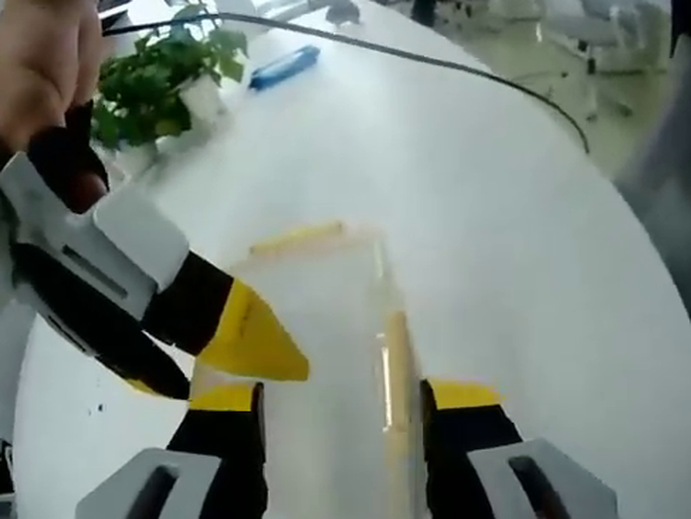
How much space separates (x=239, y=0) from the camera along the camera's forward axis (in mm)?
2259

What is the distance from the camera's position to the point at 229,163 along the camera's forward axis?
16.70 inches

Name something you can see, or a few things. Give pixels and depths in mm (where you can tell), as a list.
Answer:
- potted plant [153, 91]: 410 mm
- white tabletop [502, 226]: 211 mm
- clear plastic food container [332, 390]

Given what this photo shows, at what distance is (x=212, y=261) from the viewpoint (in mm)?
305

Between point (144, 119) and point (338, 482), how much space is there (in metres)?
0.638

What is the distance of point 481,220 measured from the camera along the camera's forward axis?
22.0 cm

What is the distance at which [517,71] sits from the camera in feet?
5.161

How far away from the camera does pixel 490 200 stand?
22.7 centimetres

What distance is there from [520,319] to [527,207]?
0.316 ft

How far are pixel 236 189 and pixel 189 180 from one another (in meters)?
0.150

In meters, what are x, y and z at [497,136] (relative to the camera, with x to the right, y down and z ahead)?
(0.158, -0.124, 0.264)

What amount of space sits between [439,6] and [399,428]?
10.940ft

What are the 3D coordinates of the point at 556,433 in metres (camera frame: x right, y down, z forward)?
(0.124, 0.105, 0.122)

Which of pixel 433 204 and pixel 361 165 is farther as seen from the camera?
pixel 361 165

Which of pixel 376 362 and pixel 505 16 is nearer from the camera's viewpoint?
pixel 376 362

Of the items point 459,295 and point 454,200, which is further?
point 454,200

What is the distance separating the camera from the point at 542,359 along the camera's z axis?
0.495 ft

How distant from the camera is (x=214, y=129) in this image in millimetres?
544
